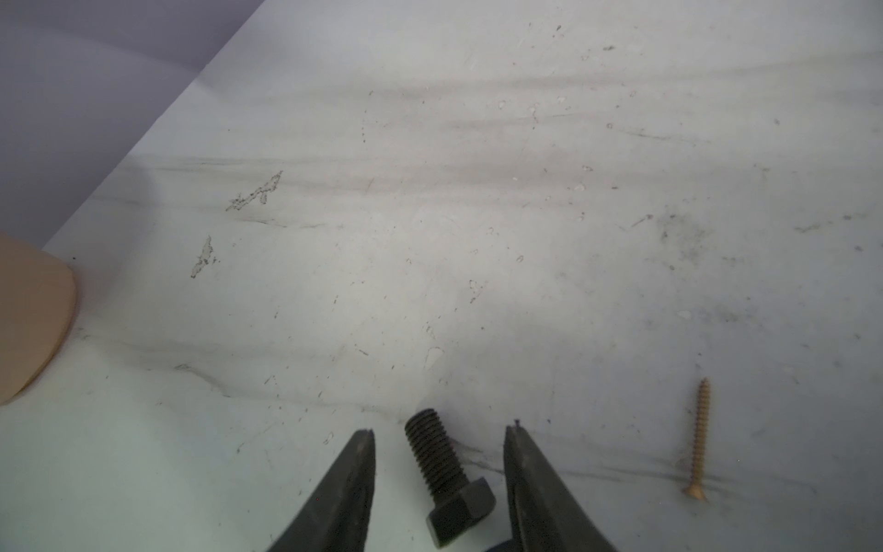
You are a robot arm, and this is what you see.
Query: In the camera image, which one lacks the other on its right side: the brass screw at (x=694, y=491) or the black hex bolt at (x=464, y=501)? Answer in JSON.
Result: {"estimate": "the brass screw"}
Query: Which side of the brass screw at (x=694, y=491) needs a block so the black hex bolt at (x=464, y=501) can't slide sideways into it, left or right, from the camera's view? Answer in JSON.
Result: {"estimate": "left"}
